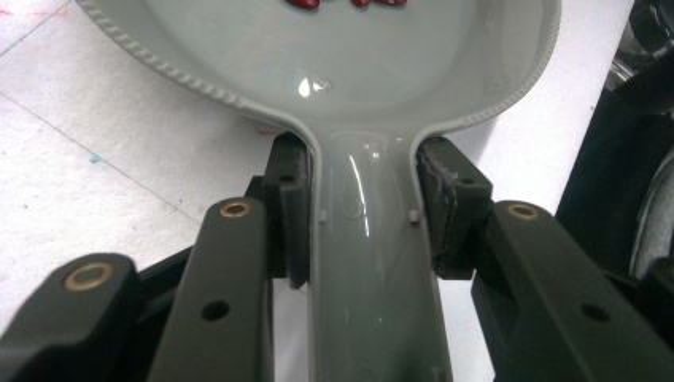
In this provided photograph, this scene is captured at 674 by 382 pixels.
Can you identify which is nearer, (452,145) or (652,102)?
(452,145)

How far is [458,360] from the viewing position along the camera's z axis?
0.125 m

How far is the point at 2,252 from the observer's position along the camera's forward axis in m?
0.098

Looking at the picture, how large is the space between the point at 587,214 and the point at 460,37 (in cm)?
18.4

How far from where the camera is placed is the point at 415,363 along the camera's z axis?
7.3cm

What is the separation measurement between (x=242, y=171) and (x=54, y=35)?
0.077 m

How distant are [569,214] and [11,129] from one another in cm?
30.1

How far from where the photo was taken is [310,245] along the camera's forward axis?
85 mm

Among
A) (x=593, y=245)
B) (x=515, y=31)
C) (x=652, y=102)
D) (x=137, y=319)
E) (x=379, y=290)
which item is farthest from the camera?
(x=652, y=102)

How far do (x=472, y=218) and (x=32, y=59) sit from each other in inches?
5.64

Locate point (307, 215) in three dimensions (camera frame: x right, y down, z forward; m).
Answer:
(-0.007, 0.006, 0.084)

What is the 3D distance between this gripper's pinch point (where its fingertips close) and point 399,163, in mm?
18

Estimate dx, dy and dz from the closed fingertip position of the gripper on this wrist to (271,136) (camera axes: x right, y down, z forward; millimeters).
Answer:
(-28, -15, 13)

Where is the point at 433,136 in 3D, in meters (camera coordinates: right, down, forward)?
(0.028, -0.016, 0.100)

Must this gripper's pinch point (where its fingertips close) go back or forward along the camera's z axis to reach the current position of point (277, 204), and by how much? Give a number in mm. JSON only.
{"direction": "back", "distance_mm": 28}

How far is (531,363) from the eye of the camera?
5.8 cm

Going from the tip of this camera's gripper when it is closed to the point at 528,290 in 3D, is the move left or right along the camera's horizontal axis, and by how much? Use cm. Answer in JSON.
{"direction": "right", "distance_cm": 2.9}

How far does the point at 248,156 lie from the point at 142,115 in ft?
0.124

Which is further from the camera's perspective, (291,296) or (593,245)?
(593,245)

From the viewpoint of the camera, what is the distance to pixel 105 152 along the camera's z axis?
111mm

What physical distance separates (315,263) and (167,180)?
0.062 meters

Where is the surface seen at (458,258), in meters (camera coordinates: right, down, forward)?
(0.030, 0.016, 0.084)

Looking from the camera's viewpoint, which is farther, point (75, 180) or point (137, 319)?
point (75, 180)

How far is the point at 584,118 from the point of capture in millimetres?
168

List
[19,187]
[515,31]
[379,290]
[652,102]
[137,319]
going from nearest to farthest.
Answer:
[137,319] < [379,290] < [19,187] < [515,31] < [652,102]

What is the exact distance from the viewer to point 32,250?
99 millimetres

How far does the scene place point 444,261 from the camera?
84 mm
